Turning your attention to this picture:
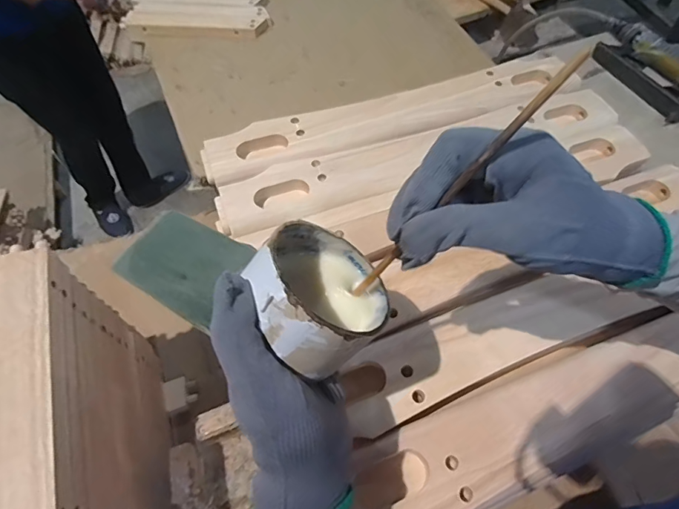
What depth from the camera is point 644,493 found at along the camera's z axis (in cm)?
55.6

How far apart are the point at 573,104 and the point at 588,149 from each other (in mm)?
68

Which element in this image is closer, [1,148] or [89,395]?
[89,395]

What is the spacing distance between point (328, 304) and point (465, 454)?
172 millimetres

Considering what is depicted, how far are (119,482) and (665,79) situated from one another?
918 millimetres

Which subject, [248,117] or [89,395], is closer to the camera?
[89,395]

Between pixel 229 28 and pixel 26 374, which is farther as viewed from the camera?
pixel 229 28

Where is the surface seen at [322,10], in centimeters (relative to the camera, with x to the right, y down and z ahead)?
(-3.9, -59.4, 103.3)

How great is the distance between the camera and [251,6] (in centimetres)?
98.6

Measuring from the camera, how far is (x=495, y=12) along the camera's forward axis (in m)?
1.081

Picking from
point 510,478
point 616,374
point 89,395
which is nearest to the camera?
point 510,478

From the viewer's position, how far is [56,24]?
1263mm

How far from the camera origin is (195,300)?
0.230 m

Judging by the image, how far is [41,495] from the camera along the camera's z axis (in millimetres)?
310

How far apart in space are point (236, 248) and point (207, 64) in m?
0.761

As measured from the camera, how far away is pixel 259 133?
50.6 centimetres

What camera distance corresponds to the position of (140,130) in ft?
6.517

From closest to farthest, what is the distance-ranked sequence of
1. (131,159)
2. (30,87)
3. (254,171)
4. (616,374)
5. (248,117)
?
(616,374), (254,171), (248,117), (30,87), (131,159)

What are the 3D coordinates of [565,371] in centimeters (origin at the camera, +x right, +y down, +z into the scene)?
(19.0, 9.8, 34.6)

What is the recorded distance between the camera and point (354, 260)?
0.913 ft

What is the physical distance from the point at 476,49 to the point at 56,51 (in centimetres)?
121.3

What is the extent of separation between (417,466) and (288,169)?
32.1 cm

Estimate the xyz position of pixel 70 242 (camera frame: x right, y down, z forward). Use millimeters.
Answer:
(-1065, -46, 1755)
